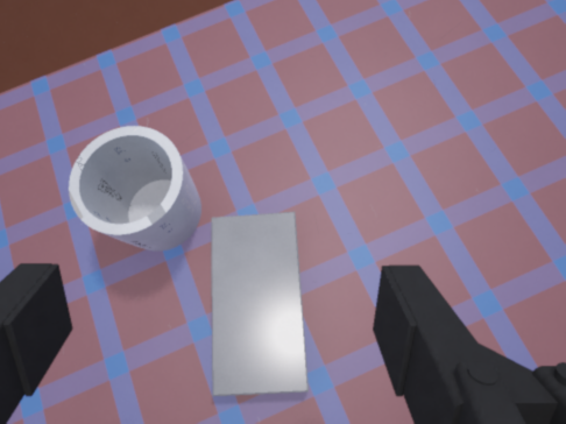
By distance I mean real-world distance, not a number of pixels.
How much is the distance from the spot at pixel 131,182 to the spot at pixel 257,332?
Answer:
0.114 m.
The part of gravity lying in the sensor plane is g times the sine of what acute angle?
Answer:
17 degrees.
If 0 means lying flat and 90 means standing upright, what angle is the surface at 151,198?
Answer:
0 degrees.
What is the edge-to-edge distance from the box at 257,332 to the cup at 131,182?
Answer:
0.009 m.
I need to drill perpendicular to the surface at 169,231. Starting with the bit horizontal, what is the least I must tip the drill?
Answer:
4 degrees.
